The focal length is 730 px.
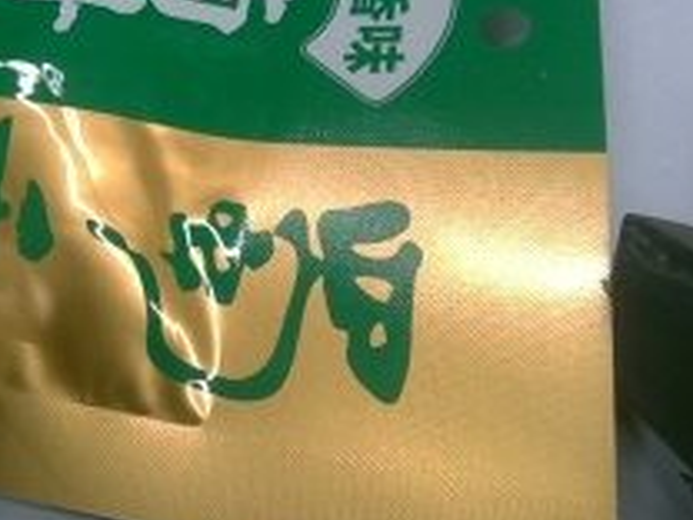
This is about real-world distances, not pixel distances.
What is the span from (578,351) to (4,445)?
7.8cm

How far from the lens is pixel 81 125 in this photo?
11.1 centimetres

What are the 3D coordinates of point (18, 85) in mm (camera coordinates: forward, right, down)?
(112, -54, -29)

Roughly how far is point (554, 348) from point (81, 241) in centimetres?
6.8

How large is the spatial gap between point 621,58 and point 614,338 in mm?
52

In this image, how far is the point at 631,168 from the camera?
0.122 metres

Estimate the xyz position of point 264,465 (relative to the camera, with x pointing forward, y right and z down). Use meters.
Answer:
(0.097, -0.011, 0.027)

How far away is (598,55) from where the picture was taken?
0.120 meters

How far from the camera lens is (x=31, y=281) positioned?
10.2 cm

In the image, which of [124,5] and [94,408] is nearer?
[94,408]

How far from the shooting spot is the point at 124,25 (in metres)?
0.118

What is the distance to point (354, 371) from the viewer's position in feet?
0.333

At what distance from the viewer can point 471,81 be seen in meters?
0.118

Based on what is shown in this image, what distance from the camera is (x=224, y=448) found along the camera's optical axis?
0.097 metres

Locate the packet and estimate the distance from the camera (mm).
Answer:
(208, 58), 117 mm

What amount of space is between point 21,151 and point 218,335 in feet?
0.144
